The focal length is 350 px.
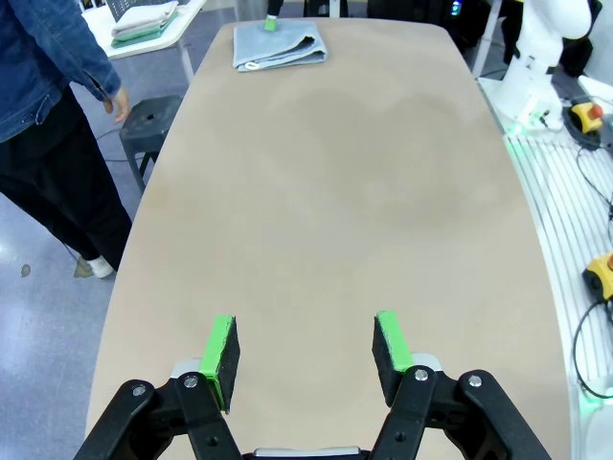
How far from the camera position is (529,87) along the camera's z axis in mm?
662

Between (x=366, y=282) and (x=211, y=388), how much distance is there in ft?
1.10

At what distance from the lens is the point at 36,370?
1167mm

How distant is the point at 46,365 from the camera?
3.885 ft

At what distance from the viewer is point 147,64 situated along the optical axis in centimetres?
236.6

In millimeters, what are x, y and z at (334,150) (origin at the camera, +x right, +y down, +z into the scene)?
(46, -133, 526)

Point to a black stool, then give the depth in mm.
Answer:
(148, 139), 1280 mm

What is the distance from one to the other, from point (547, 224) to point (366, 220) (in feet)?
1.48

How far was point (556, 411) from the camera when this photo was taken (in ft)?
1.01

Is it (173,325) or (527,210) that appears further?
(527,210)

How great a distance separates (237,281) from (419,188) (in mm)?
285

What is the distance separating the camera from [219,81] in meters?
0.65

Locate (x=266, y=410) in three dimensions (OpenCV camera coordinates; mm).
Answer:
(-41, 186, 339)

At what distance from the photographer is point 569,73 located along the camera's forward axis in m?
2.26

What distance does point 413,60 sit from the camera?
2.191 feet

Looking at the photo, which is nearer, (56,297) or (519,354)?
(519,354)

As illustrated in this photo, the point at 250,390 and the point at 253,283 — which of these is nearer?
the point at 250,390

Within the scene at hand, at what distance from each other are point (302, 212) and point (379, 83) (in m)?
0.34
